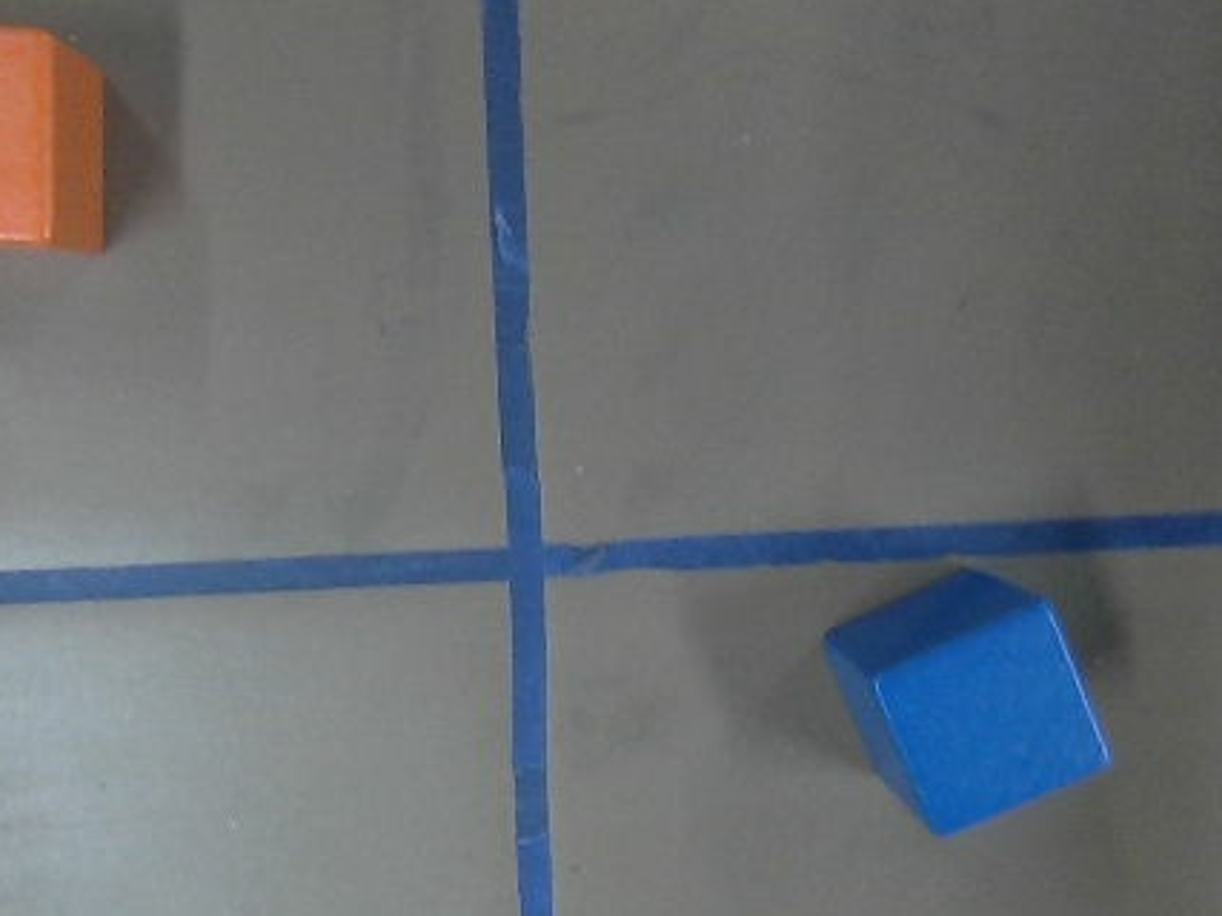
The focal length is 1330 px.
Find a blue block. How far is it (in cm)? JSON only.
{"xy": [957, 676], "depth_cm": 33.5}
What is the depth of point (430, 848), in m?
0.403
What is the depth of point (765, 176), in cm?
35.9
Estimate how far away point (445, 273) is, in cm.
36.6
